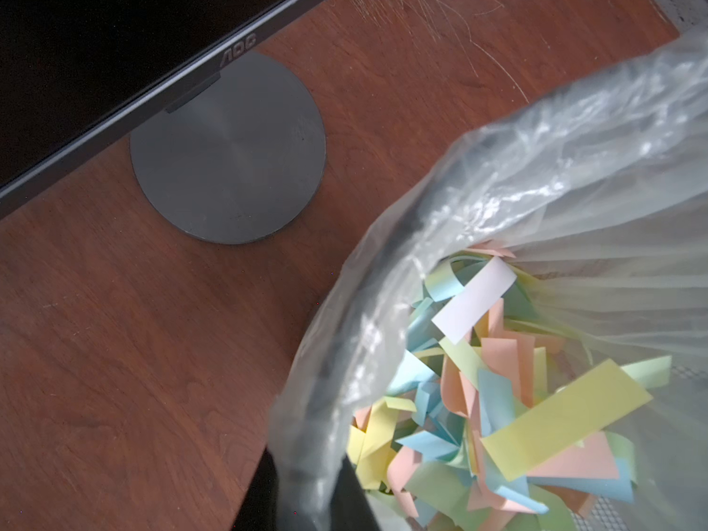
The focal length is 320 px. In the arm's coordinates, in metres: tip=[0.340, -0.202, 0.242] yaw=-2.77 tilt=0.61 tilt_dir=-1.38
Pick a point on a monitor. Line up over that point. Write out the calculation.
Monitor: pixel (15, 68)
Where the gripper would land: (309, 438)
Gap right in the image ≈ -0.107 m
Gap up in the image ≈ 0.120 m
Image right, in the arm's axes = (cos(yaw), sin(yaw)) = (cos(-2.77), sin(-2.77)) = (-0.932, -0.363)
Image up, in the arm's axes = (-sin(yaw), cos(yaw)) = (0.363, -0.932)
Move = gap right * image right + gap up * image up = -0.107 * (-0.932, -0.363) + 0.120 * (0.363, -0.932) = (0.143, -0.073) m
New position = tip + move = (0.340, -0.202) + (0.143, -0.073) = (0.483, -0.275) m
Length of the move = sqrt(0.143^2 + (-0.073)^2) = 0.161 m
Lined up before moving (within 0.02 m)? 0.161 >= 0.02, so no
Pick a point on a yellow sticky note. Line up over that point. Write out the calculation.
Yellow sticky note: pixel (604, 393)
Where the gripper would land: (309, 438)
Gap right in the image ≈ 0.140 m
Gap up in the image ≈ -0.002 m
Image right, in the arm's axes = (cos(yaw), sin(yaw)) = (cos(-2.77), sin(-2.77)) = (-0.932, -0.363)
Image up, in the arm's axes = (-sin(yaw), cos(yaw)) = (0.363, -0.932)
Move = gap right * image right + gap up * image up = 0.140 * (-0.932, -0.363) + (-0.002) * (0.363, -0.932) = (-0.131, -0.049) m
New position = tip + move = (0.340, -0.202) + (-0.131, -0.049) = (0.209, -0.251) m
Length of the move = sqrt((-0.131)^2 + (-0.049)^2) = 0.140 m
Lined up before moving (within 0.02 m)? 0.140 >= 0.02, so no
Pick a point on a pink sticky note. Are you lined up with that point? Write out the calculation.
Pink sticky note: pixel (576, 462)
Where the gripper would land: (309, 438)
Gap right in the image ≈ 0.140 m
Gap up in the image ≈ -0.037 m
Image right, in the arm's axes = (cos(yaw), sin(yaw)) = (cos(-2.77), sin(-2.77)) = (-0.932, -0.363)
Image up, in the arm's axes = (-sin(yaw), cos(yaw)) = (0.363, -0.932)
Move = gap right * image right + gap up * image up = 0.140 * (-0.932, -0.363) + (-0.037) * (0.363, -0.932) = (-0.144, -0.016) m
New position = tip + move = (0.340, -0.202) + (-0.144, -0.016) = (0.196, -0.218) m
Length of the move = sqrt((-0.144)^2 + (-0.016)^2) = 0.145 m
Lined up (within 0.02 m)? 0.145 >= 0.02, so no
